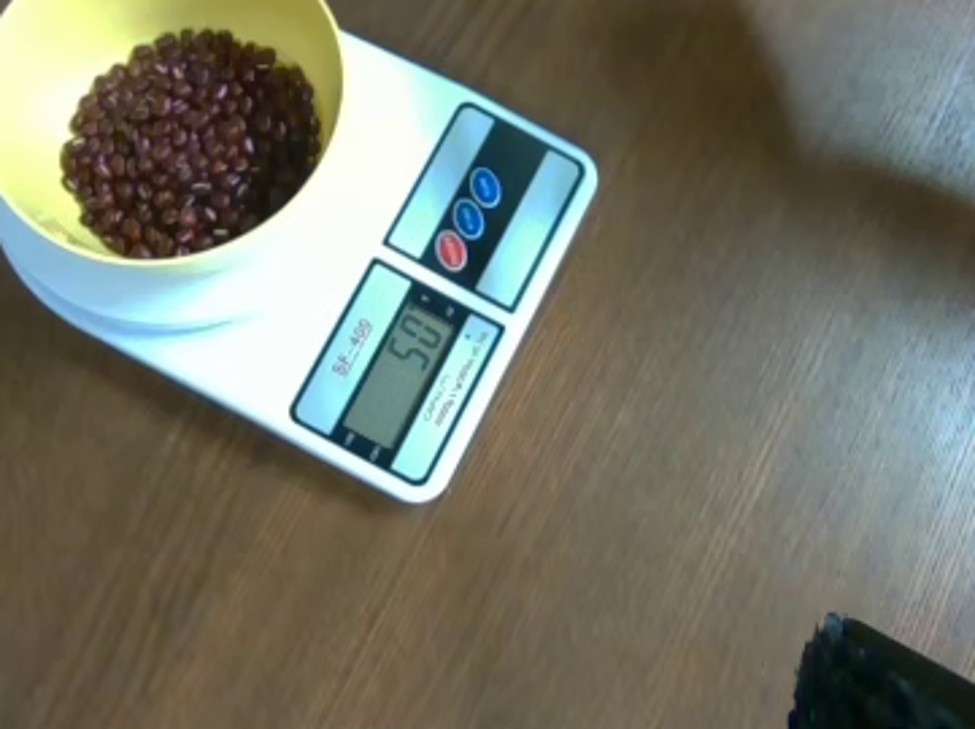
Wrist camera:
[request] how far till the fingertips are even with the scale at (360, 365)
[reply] 8.5 inches
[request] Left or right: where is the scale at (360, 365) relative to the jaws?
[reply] Left
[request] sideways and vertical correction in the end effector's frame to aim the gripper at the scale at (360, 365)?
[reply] Left by 0.7 inches; down by 2.9 inches
